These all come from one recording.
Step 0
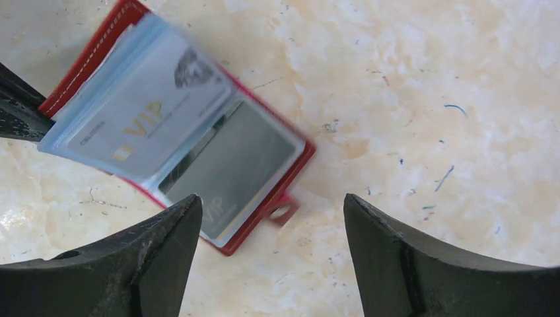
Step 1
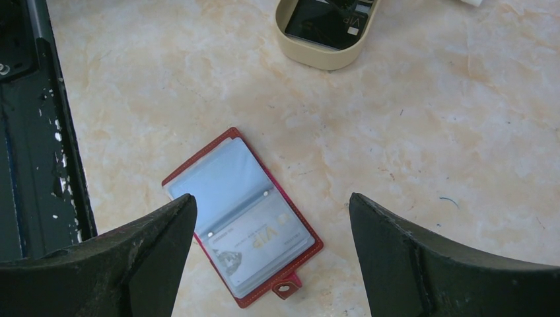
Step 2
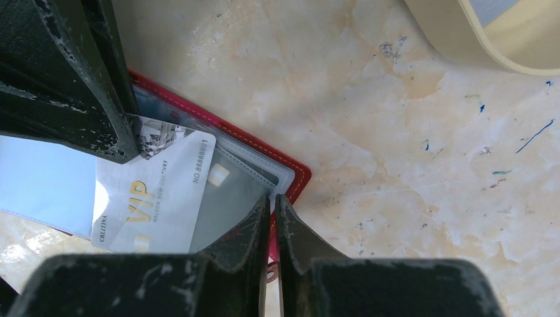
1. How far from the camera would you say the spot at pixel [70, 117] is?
Roughly 0.097 m
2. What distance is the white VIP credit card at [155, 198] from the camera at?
Roughly 0.146 m
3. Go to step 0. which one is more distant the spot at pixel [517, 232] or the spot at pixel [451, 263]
The spot at pixel [517, 232]
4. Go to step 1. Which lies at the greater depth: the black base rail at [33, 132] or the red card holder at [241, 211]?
The black base rail
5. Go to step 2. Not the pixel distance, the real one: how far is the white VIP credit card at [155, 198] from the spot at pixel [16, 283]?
Roughly 0.125 m
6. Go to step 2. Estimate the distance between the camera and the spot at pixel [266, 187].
Roughly 0.151 m
